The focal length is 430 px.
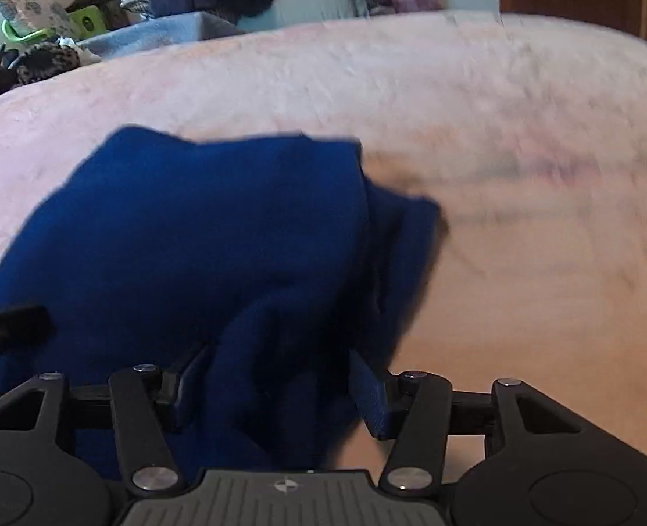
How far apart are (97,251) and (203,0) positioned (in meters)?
1.684

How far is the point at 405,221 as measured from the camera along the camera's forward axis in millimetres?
210

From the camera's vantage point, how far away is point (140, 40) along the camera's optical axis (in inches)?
33.19

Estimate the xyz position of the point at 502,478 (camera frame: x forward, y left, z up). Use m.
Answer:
(0.056, -0.028, -0.033)

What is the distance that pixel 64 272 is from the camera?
18.6cm

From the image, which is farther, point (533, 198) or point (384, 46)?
point (384, 46)

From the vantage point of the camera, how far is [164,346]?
6.03 inches

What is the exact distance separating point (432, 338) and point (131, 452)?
130 mm

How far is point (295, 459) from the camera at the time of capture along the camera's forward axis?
0.123 m

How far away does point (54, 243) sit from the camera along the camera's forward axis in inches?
7.91

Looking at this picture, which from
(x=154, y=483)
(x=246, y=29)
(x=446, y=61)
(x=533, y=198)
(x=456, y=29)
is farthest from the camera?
(x=246, y=29)

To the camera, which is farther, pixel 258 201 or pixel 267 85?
pixel 267 85

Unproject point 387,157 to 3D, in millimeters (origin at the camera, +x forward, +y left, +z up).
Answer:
(272, -42, 68)

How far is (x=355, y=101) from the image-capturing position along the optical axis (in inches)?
13.67

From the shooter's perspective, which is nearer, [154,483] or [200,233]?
[154,483]

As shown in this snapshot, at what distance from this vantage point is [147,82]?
1.669 ft

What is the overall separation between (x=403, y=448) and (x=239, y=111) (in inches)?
14.09

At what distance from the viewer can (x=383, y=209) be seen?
0.209 m

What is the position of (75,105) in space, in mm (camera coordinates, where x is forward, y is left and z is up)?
(501, 343, 220)

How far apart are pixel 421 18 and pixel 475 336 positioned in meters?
0.521

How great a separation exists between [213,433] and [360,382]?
0.047 meters

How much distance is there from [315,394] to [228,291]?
5.3cm

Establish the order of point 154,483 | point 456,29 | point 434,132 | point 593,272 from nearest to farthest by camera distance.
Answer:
point 154,483 < point 593,272 < point 434,132 < point 456,29
